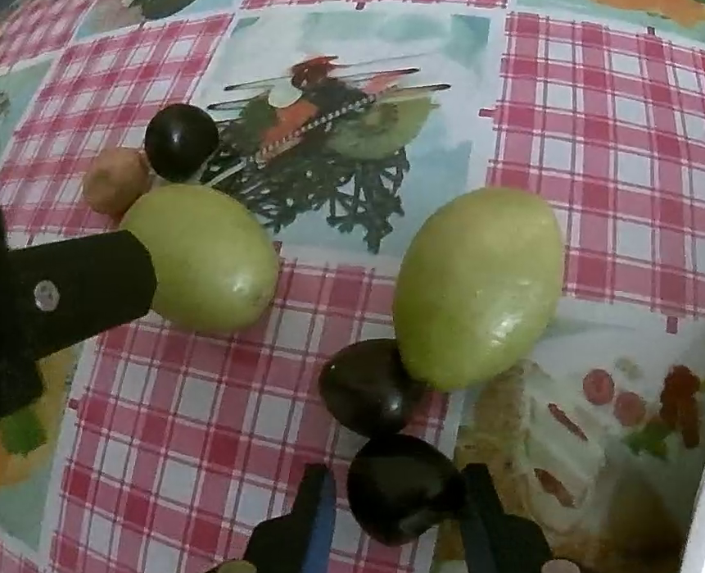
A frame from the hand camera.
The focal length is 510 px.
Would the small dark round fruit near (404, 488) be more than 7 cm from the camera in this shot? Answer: Yes
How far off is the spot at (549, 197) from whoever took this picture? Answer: ~14.8 cm
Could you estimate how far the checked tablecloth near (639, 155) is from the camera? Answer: ~14.6 cm
